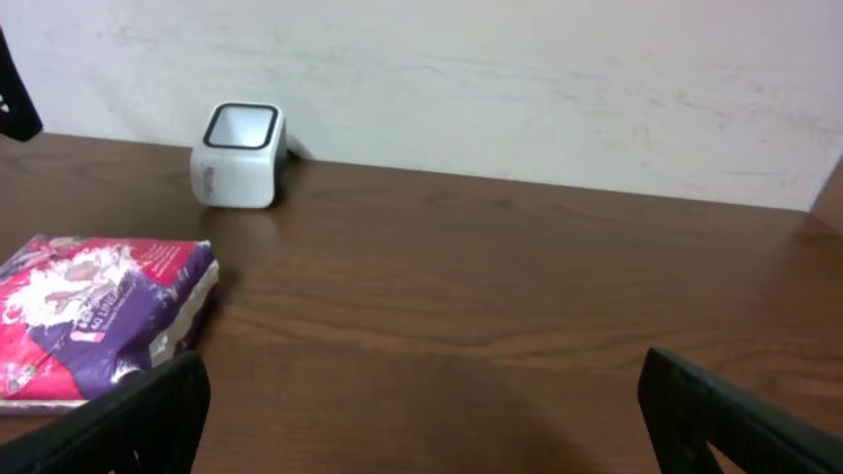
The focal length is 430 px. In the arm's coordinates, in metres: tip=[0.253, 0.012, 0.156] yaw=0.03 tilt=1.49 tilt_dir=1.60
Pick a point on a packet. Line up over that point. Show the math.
Packet: pixel (99, 316)
Going straight down, the gripper lands: below the picture
Gap right in the picture ≈ -0.177 m
Gap up in the picture ≈ 0.121 m
Picture right, in the arm's axes = (cos(yaw), sin(yaw)) = (cos(0.03), sin(0.03)) = (1.000, 0.030)
Picture up, in the arm's axes = (-sin(yaw), cos(yaw)) = (-0.030, 1.000)
Move = gap right * picture right + gap up * picture up = -0.177 * (1.000, 0.030) + 0.121 * (-0.030, 1.000) = (-0.181, 0.116) m
Goal = tip + move = (0.253, 0.012) + (-0.181, 0.116) = (0.072, 0.128) m
Length of the move = sqrt((-0.181)^2 + 0.116^2) = 0.215 m
Lined up to begin with (within 0.02 m)? 0.215 >= 0.02, so no
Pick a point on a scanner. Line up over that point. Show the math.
Scanner: pixel (240, 157)
Going straight down, the gripper lands: below the picture
Gap right in the picture ≈ -0.184 m
Gap up in the picture ≈ 0.364 m
Picture right, in the arm's axes = (cos(yaw), sin(yaw)) = (cos(0.03), sin(0.03)) = (1.000, 0.030)
Picture up, in the arm's axes = (-sin(yaw), cos(yaw)) = (-0.030, 1.000)
Move = gap right * picture right + gap up * picture up = -0.184 * (1.000, 0.030) + 0.364 * (-0.030, 1.000) = (-0.195, 0.358) m
Goal = tip + move = (0.253, 0.012) + (-0.195, 0.358) = (0.058, 0.370) m
Length of the move = sqrt((-0.195)^2 + 0.358^2) = 0.408 m
Lined up to begin with (within 0.02 m)? 0.408 >= 0.02, so no
